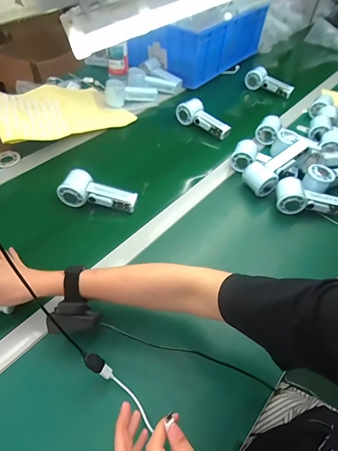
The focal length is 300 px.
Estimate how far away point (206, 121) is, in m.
0.784
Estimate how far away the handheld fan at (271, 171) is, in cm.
66.0
